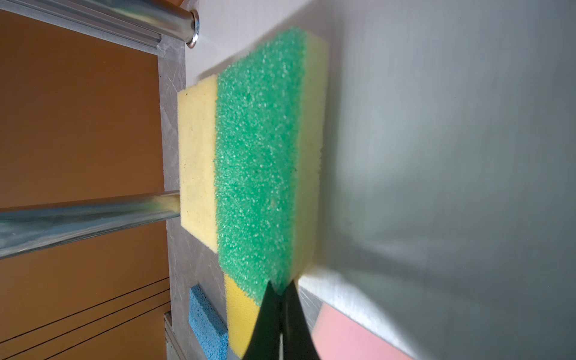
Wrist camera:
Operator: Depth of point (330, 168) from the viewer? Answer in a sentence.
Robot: Judging by eye, point (330, 168) is 9.8 cm from the camera.
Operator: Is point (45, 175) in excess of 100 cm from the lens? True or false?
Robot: false
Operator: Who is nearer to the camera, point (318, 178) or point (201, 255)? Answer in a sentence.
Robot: Of point (318, 178) and point (201, 255), nearest the camera position is point (318, 178).
